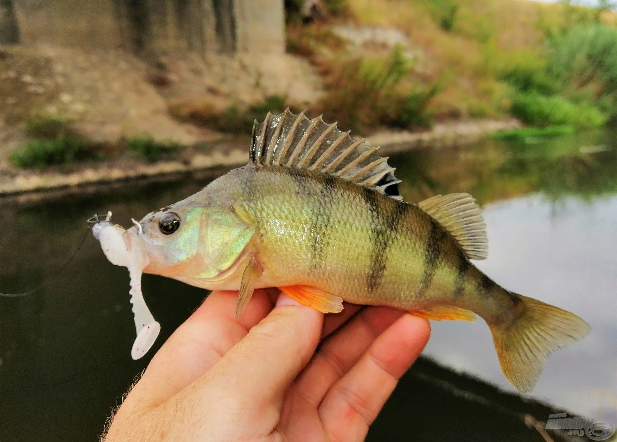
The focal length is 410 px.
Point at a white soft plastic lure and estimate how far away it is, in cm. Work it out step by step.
Position in the image: (135, 267)
Endpoints: (109, 212), (150, 347)
Size in the image = sqrt((150 - 109)^2 + (347 - 212)^2) = 141 px
Physical size ≈ 5.1 cm
Depth = focal length * physical size / size in the image = 410 * 5.1 / 141 = 14.8 cm
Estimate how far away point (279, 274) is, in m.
0.165
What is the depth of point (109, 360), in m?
0.214
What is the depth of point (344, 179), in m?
0.169
